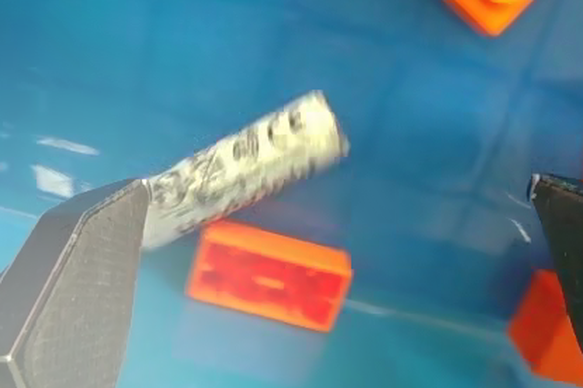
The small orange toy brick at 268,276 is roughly 1.9 centimeters across.
